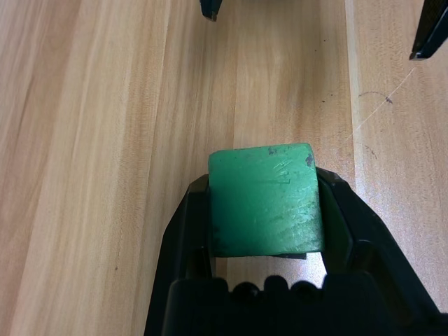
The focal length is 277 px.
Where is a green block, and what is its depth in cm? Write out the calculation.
Pixel: (264, 199)
Edges: (262, 146), (268, 256)
Apparent span = √((268 - 262)² + (256 - 146)²) = 110 px
True span ≈ 4.3 cm
Depth = focal length · true span / apparent span = 277 · 4.3 / 110 = 10.8 cm
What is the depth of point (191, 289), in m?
0.06
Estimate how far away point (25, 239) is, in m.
0.20
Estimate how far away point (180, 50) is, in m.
0.22
